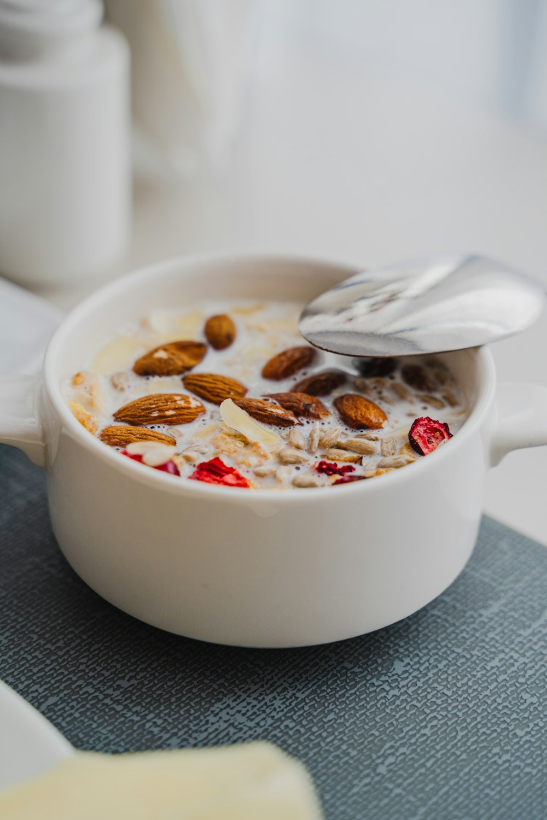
Relative to the camera, the whole almond seen at column 161, row 409 sits at a depth of 0.360 m.
Going straight from the dried strawberry piece seen at column 219, row 474 to the bowl rim seen at column 222, row 490 covers 0.023 m.
The distance between the camera and the dried strawberry piece seen at column 219, row 474 comes out to 0.333 m.
In camera coordinates, the spot at column 268, row 677 has a depth of 0.339 m.
The direct distance between the whole almond seen at column 161, row 409 and the spot at column 268, row 677 works out to 0.075 m.
The camera sees the spot at column 361, row 602 at a depth of 0.328 m.
Of the two, the spot at column 268, row 381 and the bowl rim, the farther is the spot at column 268, row 381.
The spot at column 268, row 381 and the spot at column 339, row 522 are 0.079 m apart.
